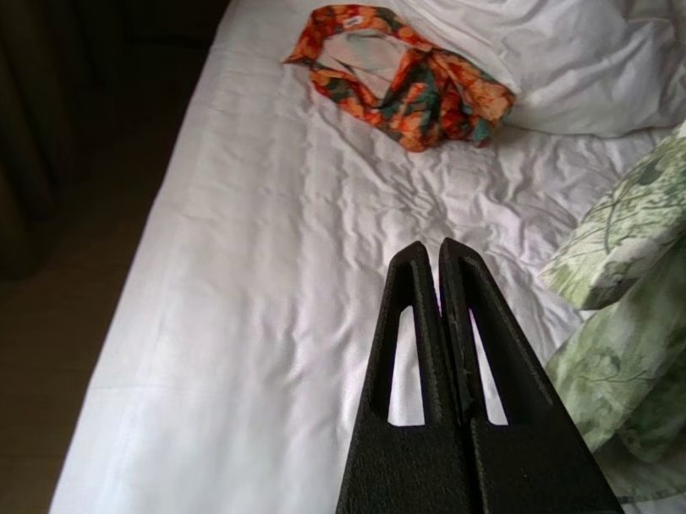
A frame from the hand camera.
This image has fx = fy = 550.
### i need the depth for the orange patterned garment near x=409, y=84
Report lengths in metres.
1.001 metres

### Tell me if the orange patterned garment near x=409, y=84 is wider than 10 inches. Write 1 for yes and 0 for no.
0

